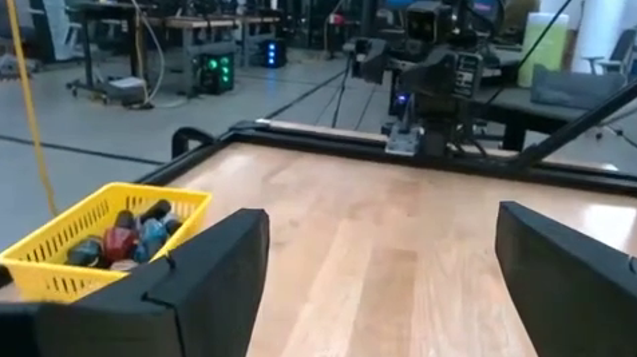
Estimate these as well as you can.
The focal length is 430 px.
Horizontally, the yellow tray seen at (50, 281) is offset from the gripper to the left.
Measured along the approach axis, the fingertips are short of the yellow tray by 16.4 cm.
